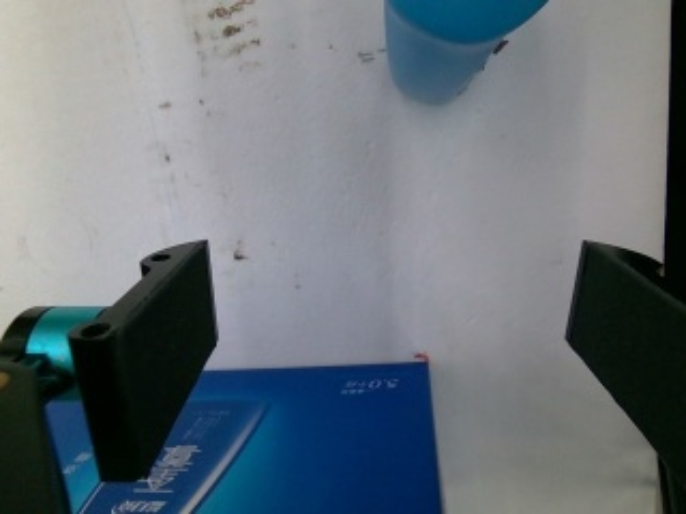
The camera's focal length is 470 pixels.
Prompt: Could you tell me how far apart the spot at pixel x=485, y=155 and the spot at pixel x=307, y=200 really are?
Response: ~10.9 centimetres

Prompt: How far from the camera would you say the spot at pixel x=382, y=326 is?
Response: ~30.1 centimetres

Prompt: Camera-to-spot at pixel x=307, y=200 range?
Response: ~28.9 centimetres

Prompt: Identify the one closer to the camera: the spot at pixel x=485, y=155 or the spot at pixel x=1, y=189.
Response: the spot at pixel x=485, y=155

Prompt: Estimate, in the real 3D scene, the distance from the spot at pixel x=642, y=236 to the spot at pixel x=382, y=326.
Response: ~16.4 centimetres

